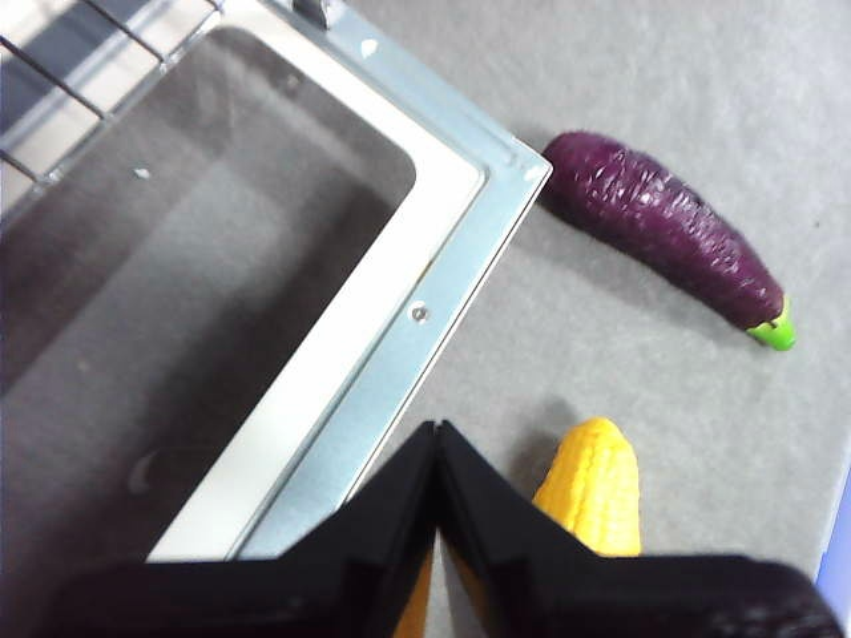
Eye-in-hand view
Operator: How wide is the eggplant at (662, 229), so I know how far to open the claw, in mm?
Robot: The real-world width of the eggplant at (662, 229) is close to 41 millimetres.
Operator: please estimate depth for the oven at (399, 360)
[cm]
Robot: Looking through the camera, the oven at (399, 360) is about 20.7 centimetres away.
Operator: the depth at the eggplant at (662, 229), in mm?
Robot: The eggplant at (662, 229) sits 285 millimetres from the camera.
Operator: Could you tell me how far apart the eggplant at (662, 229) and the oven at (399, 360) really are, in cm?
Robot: The Euclidean distance from the eggplant at (662, 229) to the oven at (399, 360) measures 15.4 centimetres.
